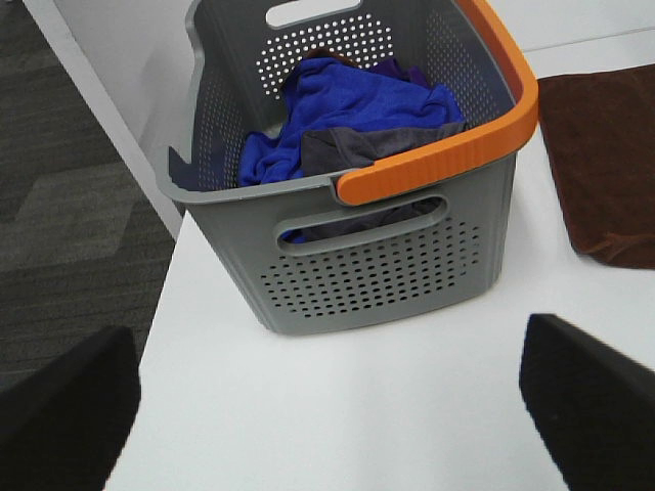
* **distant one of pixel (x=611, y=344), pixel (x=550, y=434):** pixel (x=611, y=344)
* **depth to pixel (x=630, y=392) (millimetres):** 82
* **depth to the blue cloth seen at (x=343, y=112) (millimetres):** 599
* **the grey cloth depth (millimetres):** 524
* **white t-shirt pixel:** Not in frame.
